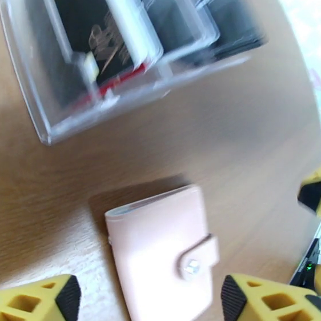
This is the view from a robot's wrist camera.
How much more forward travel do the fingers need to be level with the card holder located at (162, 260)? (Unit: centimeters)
4.4 centimeters forward.
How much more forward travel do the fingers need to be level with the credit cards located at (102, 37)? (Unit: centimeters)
4.5 centimeters forward.
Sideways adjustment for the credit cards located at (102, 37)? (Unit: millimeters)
Looks like 24 millimeters to the left.
